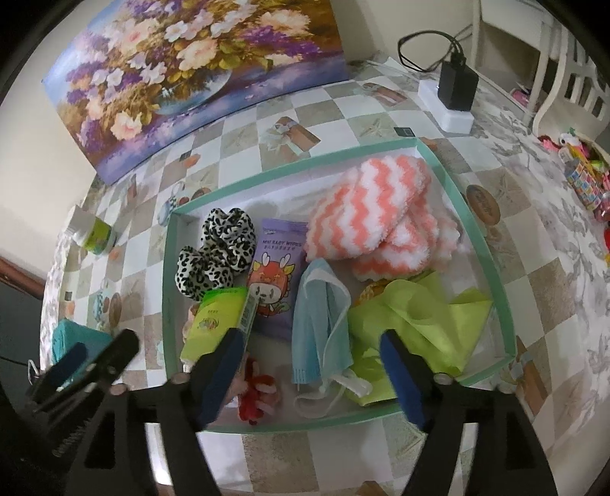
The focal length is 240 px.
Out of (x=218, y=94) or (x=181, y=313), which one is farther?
(x=218, y=94)

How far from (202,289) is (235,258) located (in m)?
0.042

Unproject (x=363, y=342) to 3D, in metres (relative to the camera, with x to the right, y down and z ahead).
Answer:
(0.040, 0.054, 0.163)

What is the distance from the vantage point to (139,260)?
0.272 meters

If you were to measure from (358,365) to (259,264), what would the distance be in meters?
0.115

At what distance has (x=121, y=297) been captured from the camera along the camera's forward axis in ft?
0.850

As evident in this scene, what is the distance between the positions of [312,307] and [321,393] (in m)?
0.079

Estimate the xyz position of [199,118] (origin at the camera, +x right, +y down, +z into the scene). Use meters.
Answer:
(-0.211, -0.290, 0.349)

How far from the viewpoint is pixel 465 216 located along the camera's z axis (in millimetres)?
174

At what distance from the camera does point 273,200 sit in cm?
24.5

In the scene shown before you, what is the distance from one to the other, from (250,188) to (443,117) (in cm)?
27.7

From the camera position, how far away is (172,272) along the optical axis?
22.4 centimetres

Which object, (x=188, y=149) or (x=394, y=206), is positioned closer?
(x=394, y=206)

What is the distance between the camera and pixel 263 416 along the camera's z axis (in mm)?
161

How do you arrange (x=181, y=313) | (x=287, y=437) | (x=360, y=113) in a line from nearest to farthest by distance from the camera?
(x=287, y=437) → (x=181, y=313) → (x=360, y=113)

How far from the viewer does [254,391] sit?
16.1 centimetres

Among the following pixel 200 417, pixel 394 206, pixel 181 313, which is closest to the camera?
pixel 200 417

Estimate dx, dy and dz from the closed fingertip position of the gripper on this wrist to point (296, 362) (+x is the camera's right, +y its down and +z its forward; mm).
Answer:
(-11, 31, 30)

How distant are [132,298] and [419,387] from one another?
0.336 m

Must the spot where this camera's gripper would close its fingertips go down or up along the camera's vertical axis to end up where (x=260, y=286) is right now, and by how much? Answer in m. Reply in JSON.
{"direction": "up", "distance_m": 0.022}

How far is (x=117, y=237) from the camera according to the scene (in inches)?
12.17

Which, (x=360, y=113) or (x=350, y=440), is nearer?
(x=350, y=440)

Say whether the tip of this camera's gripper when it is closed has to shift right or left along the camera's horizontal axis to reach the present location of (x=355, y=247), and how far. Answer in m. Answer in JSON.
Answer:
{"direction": "right", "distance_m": 0.029}

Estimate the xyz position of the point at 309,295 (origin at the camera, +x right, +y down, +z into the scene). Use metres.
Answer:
(0.000, 0.017, 0.152)

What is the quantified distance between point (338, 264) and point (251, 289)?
0.250 feet

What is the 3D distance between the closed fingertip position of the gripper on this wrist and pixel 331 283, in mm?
31

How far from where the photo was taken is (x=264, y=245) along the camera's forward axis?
0.201 m
